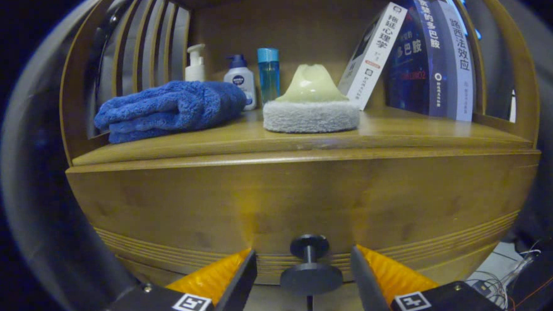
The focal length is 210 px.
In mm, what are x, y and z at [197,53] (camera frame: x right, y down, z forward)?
(-187, -265, 391)

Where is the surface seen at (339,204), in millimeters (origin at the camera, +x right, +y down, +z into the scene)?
(40, 35, 124)

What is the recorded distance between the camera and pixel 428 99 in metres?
0.247

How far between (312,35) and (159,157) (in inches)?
18.98

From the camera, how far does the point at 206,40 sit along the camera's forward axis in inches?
18.11

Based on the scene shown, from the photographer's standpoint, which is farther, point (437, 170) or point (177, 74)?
point (177, 74)

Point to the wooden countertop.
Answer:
(415, 134)

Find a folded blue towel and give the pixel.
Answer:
(168, 108)

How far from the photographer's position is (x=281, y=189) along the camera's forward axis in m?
0.125

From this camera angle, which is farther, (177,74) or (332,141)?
(177,74)

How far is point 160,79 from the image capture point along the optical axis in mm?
347

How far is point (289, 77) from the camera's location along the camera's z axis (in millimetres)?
473

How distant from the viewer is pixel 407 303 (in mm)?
50

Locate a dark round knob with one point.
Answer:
(310, 263)

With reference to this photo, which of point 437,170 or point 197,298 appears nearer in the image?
point 197,298

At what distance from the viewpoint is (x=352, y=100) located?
0.319 m

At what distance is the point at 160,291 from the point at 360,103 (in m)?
0.363

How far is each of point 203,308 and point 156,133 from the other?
227 millimetres

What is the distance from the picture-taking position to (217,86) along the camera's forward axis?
0.774 feet
